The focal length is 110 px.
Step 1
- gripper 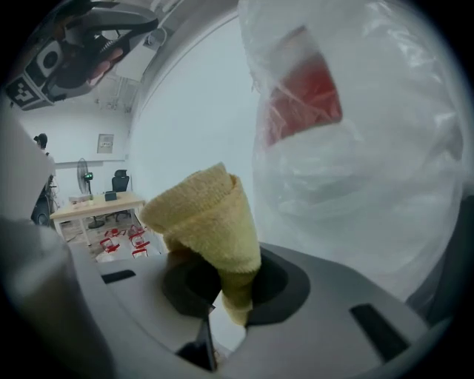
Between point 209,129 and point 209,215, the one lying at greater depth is point 209,129.
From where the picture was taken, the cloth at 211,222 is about 2.4 inches away.
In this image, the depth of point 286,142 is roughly 10.9 inches.
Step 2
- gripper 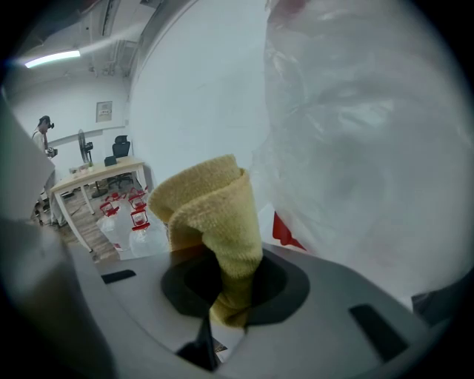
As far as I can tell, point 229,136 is 13.2 inches from the camera.
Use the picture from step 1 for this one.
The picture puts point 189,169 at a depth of 21.0 inches.
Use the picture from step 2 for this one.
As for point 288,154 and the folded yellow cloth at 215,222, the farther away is point 288,154.
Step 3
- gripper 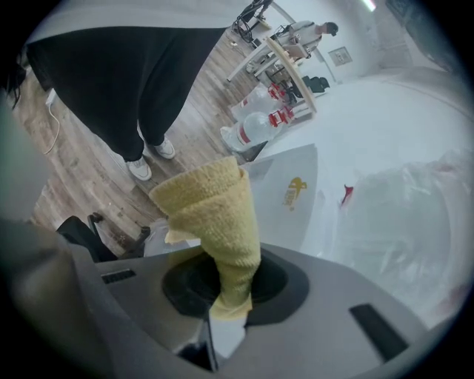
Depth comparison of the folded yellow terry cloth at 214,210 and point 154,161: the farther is point 154,161.
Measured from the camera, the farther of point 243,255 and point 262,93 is point 262,93.
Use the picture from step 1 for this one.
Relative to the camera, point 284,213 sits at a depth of 11.7 inches.
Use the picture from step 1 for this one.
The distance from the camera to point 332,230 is 8.9 inches.
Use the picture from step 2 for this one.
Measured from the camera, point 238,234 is 2.6 inches away.
